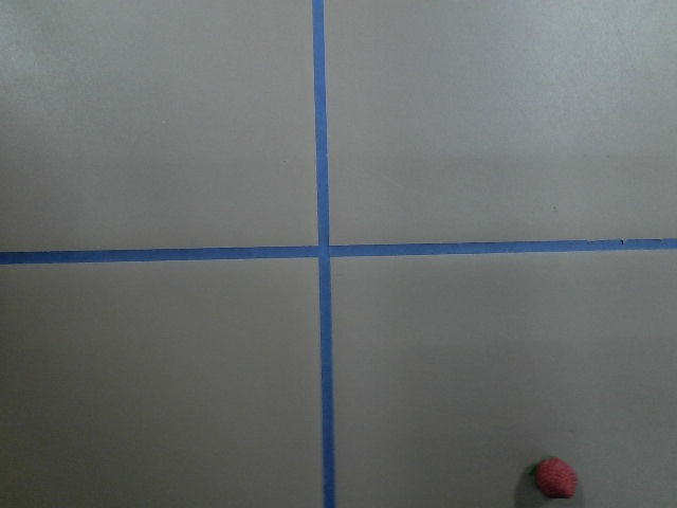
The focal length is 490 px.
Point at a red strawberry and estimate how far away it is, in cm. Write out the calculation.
Pixel: (555, 476)
Edges: (535, 477), (577, 477)
Size in the image = 577 - 535 = 42 px
Real size ≈ 3.3 cm
Distance from the camera = focal length * real size / size in the image = 490 * 3.3 / 42 = 38.5 cm
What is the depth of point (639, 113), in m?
0.42
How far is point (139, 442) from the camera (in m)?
0.38
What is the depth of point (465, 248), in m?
0.40
